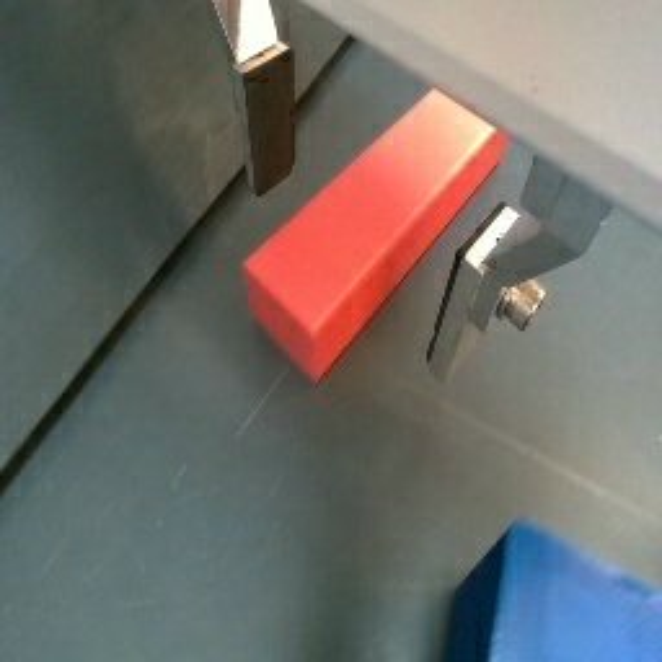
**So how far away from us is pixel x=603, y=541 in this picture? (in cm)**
~13.3cm

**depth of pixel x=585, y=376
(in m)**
~0.162m

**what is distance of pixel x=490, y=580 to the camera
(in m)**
~0.091m

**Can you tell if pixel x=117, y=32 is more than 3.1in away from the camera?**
Yep

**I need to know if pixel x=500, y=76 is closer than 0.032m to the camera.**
Nope

